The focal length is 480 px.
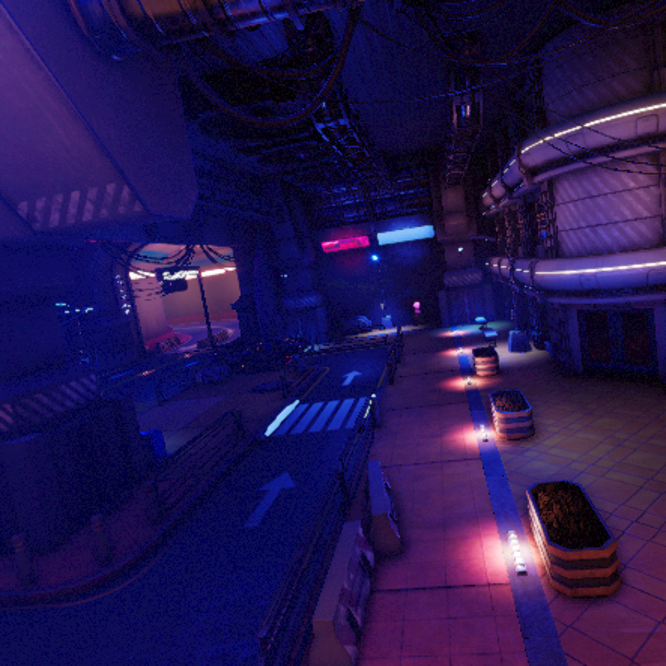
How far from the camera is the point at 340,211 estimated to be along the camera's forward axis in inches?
1519

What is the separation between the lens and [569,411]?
14.8 m

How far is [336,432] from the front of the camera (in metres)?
17.4

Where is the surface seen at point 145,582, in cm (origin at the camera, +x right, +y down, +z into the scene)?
(-380, 511, 1050)

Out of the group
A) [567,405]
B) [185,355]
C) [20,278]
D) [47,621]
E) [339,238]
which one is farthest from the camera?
[185,355]

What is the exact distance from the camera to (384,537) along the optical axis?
9243 millimetres

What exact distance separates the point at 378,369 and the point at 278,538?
15914mm

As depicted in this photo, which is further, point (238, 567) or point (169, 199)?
point (169, 199)

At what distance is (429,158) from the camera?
1296 inches

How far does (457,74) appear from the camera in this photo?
53.5ft

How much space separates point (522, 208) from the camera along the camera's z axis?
22.6 m

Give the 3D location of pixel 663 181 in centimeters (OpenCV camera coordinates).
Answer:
(1065, -489, 1434)

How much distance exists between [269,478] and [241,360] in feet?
59.0

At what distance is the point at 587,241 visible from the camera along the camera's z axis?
16255 mm

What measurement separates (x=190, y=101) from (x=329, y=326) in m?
23.6

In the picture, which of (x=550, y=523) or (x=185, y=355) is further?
(x=185, y=355)

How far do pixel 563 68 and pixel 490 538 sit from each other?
15582 mm

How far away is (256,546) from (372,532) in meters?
3.12

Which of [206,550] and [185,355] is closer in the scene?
[206,550]

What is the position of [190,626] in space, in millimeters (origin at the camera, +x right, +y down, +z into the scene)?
(-2443, 5110, 8873)

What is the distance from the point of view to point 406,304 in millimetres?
39640

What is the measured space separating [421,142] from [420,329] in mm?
13502

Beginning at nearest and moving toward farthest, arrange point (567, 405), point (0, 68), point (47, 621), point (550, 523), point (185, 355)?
1. point (550, 523)
2. point (0, 68)
3. point (47, 621)
4. point (567, 405)
5. point (185, 355)
